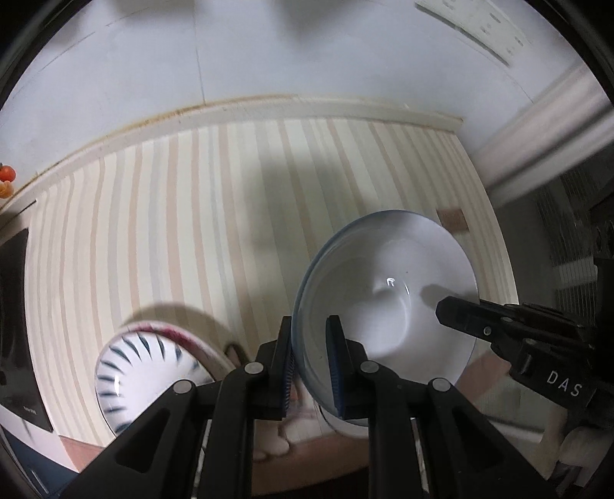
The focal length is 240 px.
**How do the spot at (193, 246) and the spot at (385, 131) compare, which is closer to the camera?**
The spot at (193, 246).

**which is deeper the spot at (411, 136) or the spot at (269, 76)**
The spot at (411, 136).

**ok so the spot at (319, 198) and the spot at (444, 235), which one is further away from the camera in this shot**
The spot at (319, 198).

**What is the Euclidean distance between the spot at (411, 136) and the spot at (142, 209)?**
About 479 mm.

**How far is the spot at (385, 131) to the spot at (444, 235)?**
About 341 mm.

